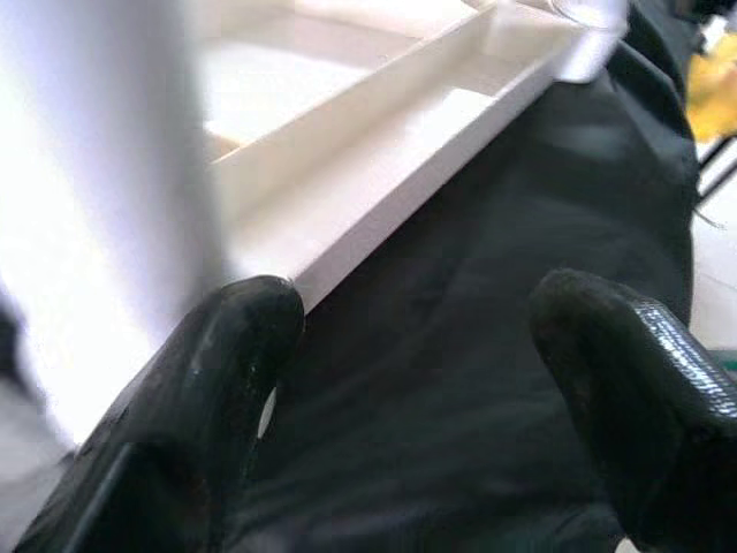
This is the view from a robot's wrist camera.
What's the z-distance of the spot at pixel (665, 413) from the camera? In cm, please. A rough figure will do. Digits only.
6

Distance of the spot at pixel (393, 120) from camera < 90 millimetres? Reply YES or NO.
NO

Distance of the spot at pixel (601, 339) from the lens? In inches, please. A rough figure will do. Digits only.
3

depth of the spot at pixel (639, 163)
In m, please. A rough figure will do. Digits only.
0.28

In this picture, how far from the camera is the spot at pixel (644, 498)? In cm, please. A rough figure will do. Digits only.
6

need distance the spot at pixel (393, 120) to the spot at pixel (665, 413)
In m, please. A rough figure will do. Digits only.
0.20

